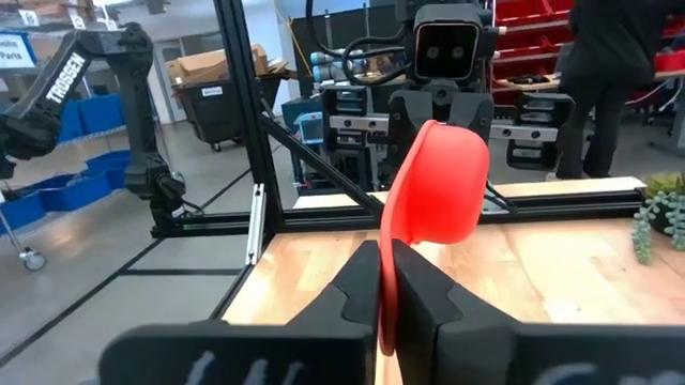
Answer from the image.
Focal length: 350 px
Input: I'd like the distance from the camera to the point at <110, 183>. Answer in cm.
Output: 281.9 cm from the camera.
Input: Does the point at <618, 168> or the point at <139, 44> sit farther from the camera?
Output: The point at <618, 168>.
Input: Farther one, the point at <474, 272> or the point at <668, 85>?
Output: The point at <668, 85>, by depth.
Input: what depth is the point at <412, 203> at
Answer in cm.
Output: Its depth is about 13.7 cm.
